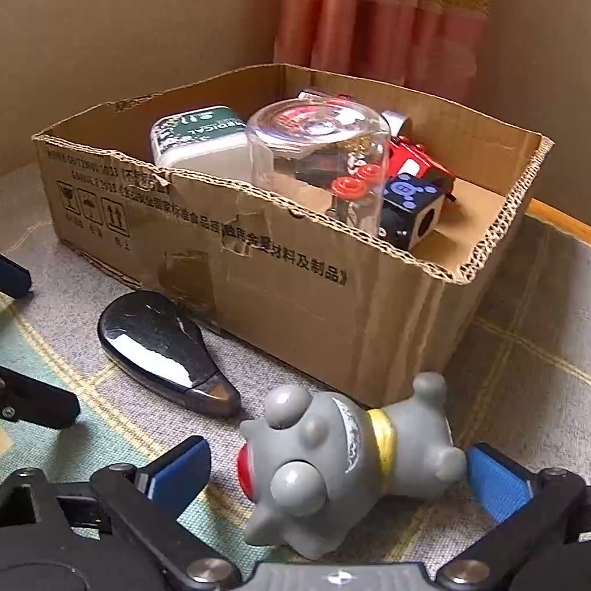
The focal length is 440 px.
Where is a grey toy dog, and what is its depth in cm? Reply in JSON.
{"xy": [317, 460], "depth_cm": 11.3}
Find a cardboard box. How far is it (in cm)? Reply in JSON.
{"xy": [359, 313], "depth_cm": 14.4}
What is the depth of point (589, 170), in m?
0.938
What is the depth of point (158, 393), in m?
0.172
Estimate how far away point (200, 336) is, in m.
0.184
